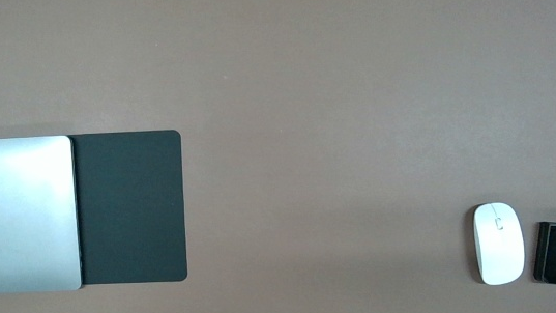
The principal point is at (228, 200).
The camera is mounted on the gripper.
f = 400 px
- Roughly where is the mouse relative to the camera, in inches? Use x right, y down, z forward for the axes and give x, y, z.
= 14.1, 1.8, 20.9
